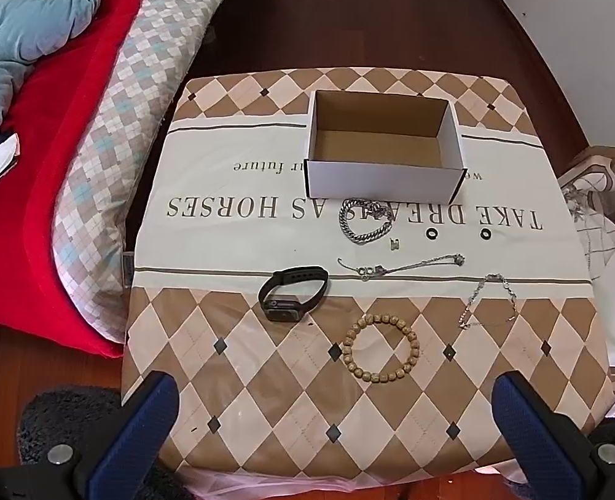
Query: Depth of the spot at 538,296 from the viewer?
A) 8.1cm
B) 17.7cm
C) 38.8cm
D) 84.9cm
Result: C) 38.8cm
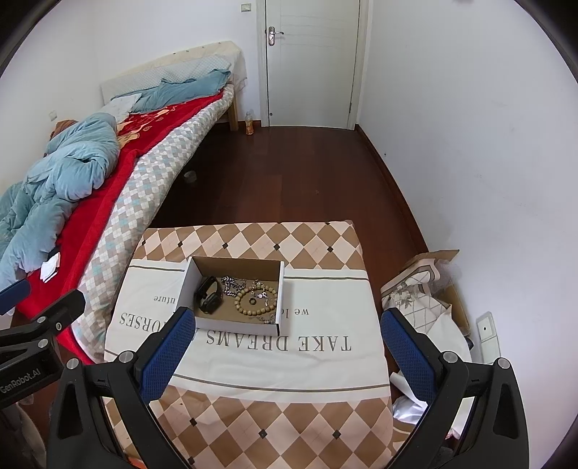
Query: Depth of the spot at 391,297 from the viewer?
A) 68.5cm
B) 37.6cm
C) 124.9cm
Result: A) 68.5cm
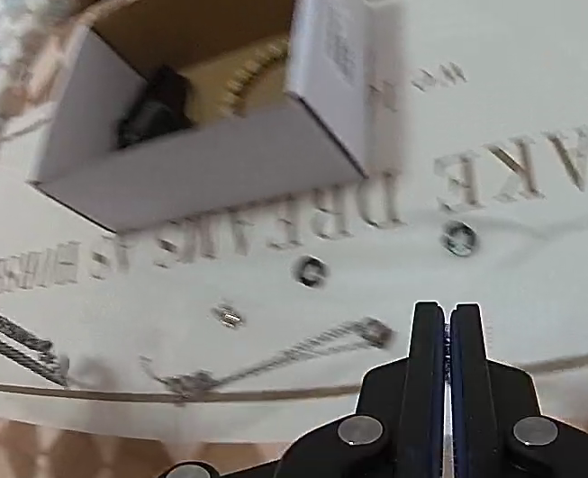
Query: Depth of the spot at 39,440 from the viewer?
A) 32.8cm
B) 50.8cm
C) 21.2cm
Result: A) 32.8cm
